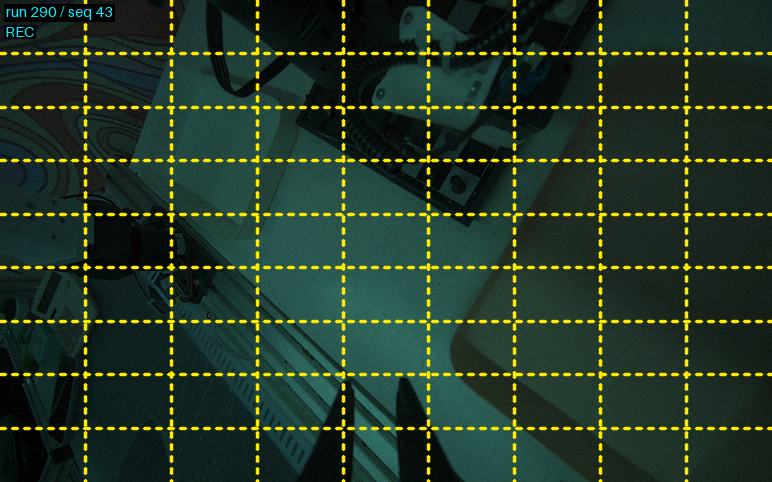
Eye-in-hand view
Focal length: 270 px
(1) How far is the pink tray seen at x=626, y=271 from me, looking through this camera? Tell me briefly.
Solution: Around 8 inches.
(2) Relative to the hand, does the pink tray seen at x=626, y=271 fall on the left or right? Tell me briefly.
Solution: The pink tray seen at x=626, y=271? right.
